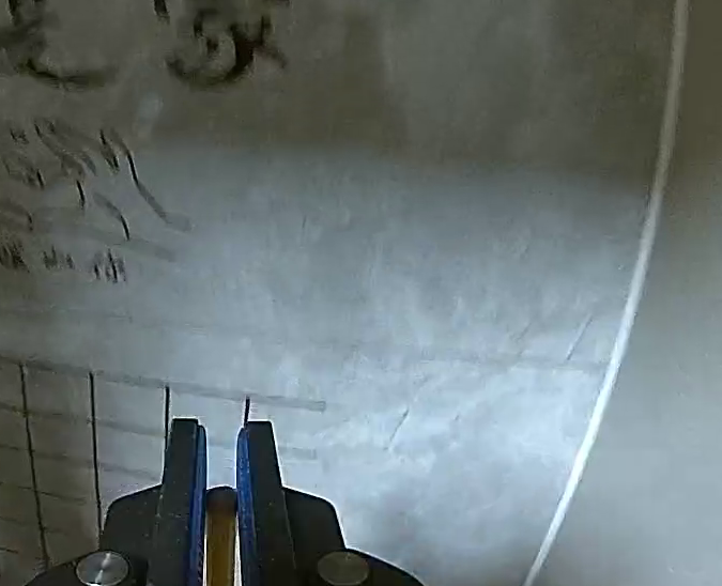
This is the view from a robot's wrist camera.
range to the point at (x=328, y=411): 32.5 cm.
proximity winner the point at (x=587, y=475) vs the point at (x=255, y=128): The point at (x=255, y=128).
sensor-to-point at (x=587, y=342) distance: 31.6 cm.
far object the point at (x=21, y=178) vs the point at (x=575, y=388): The point at (x=575, y=388).
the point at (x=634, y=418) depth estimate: 29.4 cm.
